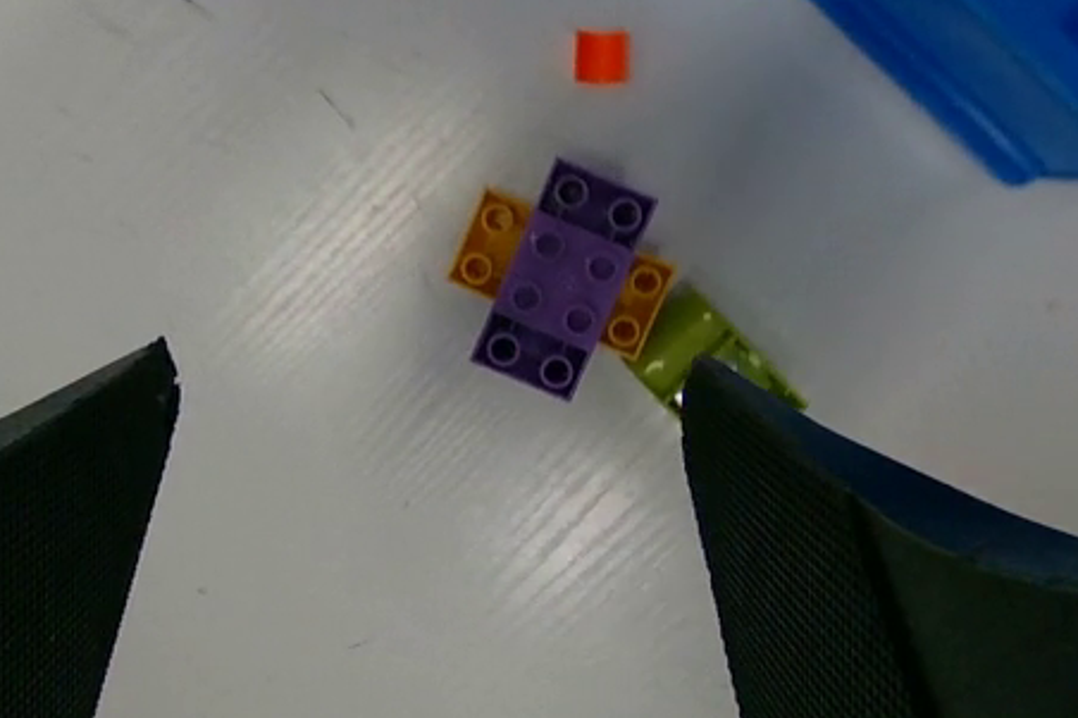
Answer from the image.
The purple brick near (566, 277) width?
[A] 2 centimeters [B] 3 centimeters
B
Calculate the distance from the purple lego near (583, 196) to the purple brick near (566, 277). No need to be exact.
2 centimeters
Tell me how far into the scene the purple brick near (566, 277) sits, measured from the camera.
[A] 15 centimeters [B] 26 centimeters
B
